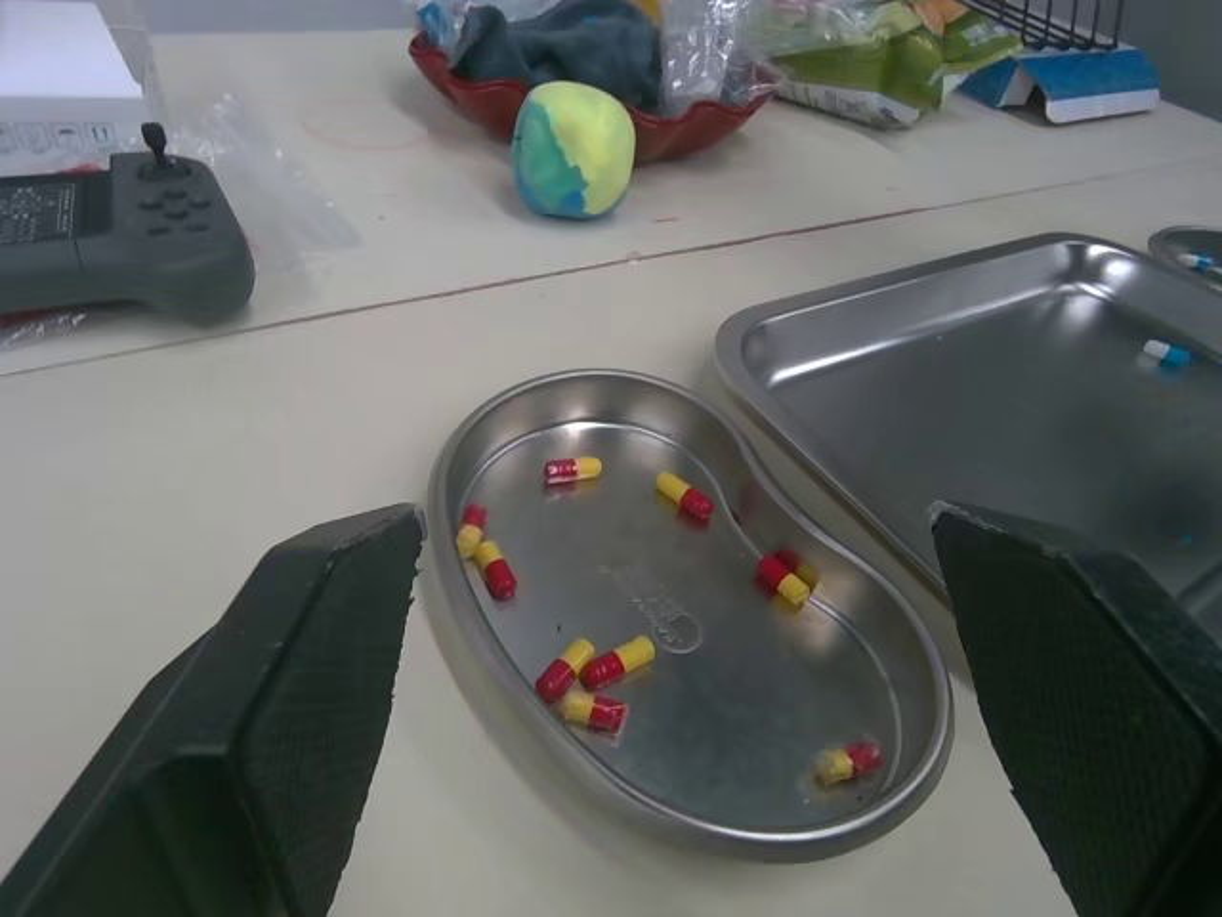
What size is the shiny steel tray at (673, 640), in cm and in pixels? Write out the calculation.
Actual size ≈ 16.5 cm
Endpoints: (460, 427), (870, 838)
Size in pixels = √((870 − 460)² + (838 − 427)²) = 581 px
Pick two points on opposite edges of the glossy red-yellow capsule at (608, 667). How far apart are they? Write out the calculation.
Actual size ≈ 2.3 cm
Endpoints: (581, 681), (653, 645)
Size in pixels = √((653 − 581)² + (681 − 645)²) = 80 px
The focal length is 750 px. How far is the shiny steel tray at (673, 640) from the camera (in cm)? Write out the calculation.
Depth = focal length × actual size ÷ size in pixels = 750 × 16.5 ÷ 581 = 21.3 cm
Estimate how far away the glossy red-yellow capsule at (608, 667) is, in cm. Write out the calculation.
Depth = focal length × actual size ÷ size in pixels = 750 × 2.3 ÷ 80 = 21.6 cm
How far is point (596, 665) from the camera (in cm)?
20.7
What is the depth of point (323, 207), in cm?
36.6
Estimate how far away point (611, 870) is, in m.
0.169
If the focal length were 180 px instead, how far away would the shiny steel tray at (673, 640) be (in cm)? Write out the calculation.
Depth = focal length × actual size ÷ size in pixels = 180 × 16.5 ÷ 581 = 5.1 cm
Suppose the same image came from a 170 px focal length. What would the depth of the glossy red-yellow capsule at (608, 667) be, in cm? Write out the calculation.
Depth = focal length × actual size ÷ size in pixels = 170 × 2.3 ÷ 80 = 4.9 cm
